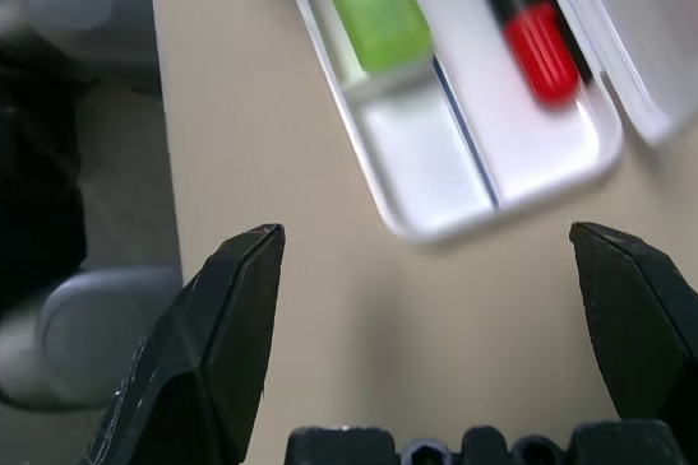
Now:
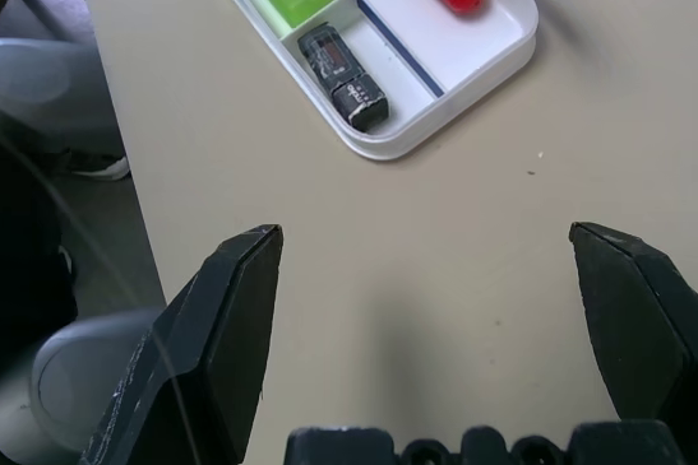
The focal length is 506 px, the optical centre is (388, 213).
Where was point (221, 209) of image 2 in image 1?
hidden
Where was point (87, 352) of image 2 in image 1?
[91, 306]
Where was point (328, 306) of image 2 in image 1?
[346, 382]
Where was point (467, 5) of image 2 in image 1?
[554, 100]
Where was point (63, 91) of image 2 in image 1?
[101, 25]
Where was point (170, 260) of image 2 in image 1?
hidden
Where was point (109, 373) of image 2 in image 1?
[110, 331]
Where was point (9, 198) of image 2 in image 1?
[33, 130]
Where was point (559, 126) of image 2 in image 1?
hidden
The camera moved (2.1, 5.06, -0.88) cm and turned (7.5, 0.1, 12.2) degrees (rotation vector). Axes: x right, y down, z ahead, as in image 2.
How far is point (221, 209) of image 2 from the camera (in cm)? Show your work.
Match in image 1: hidden, so can't triangulate
Depth by eye ≈ 19.0 cm
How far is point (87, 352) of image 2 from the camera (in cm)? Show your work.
Match in image 1: (91, 306)
Lens distortion: small
Corrected for the turn = (91, 306) rotated by (-7.5, -0.1, -12.2) degrees = (112, 441)
Disparity in y = 441 - 352 = 89 px
Pixels from centre = 441 - 213 = 228 px
Depth = (focal length * move down - pixels from centre * move ahead) / disparity = (506 * 5.06 - 228 * (-0.88)) / 89 = (2560.36 - (-200.64)) / 89 = 2761 / 89 = 31.0 cm
